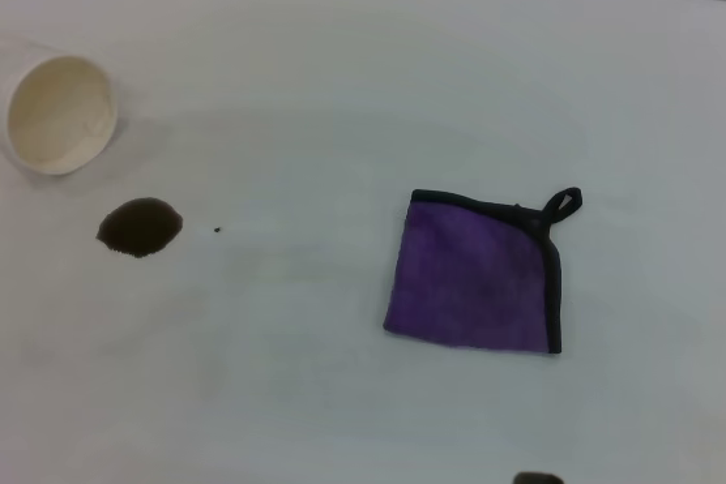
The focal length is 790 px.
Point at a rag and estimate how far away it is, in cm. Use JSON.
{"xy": [474, 270], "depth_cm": 55.0}
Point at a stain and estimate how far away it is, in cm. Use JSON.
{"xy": [137, 226], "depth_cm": 57.3}
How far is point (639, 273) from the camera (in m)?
0.561
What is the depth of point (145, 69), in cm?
65.0
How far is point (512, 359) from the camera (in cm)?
52.6
